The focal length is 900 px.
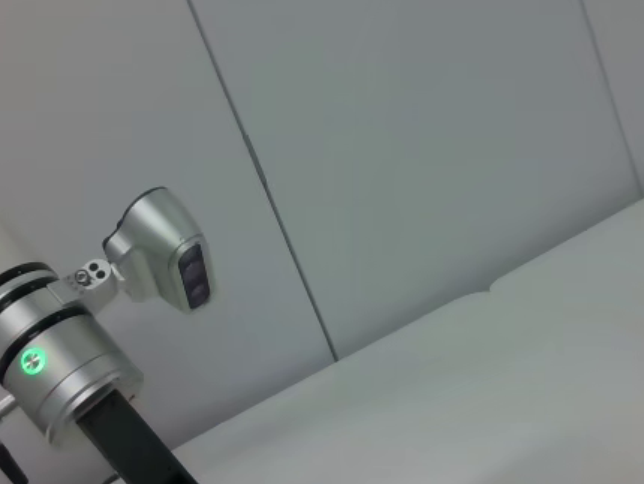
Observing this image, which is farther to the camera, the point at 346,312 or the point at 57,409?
the point at 346,312

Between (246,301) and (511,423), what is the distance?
31.6 cm

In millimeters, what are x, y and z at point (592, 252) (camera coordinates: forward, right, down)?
(865, 258, 10)

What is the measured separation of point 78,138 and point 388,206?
0.975ft

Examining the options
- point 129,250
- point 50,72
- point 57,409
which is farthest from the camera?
point 50,72

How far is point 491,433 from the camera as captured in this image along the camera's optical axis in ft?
1.990

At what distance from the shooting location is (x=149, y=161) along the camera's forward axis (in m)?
0.810

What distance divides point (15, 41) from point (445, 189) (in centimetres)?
42.0

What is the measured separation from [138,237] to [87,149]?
30.4 centimetres

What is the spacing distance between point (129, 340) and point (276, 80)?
0.273m

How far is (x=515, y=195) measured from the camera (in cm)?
93.1

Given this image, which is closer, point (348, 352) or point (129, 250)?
point (129, 250)

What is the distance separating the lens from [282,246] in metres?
0.855

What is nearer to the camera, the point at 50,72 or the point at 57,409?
the point at 57,409

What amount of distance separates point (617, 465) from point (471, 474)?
9.4cm

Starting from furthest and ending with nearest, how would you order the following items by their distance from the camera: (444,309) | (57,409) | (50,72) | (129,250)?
(444,309) → (50,72) → (129,250) → (57,409)

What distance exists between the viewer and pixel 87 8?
2.573 ft

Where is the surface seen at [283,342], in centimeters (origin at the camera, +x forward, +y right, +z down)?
(86.3, -3.6, 9.6)

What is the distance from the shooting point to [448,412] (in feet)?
2.173

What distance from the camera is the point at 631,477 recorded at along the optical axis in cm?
49.7

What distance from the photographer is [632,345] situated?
25.56 inches

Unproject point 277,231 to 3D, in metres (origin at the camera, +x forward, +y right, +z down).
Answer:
(0.854, -0.042, -0.010)

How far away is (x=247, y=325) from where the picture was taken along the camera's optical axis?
85.1 cm
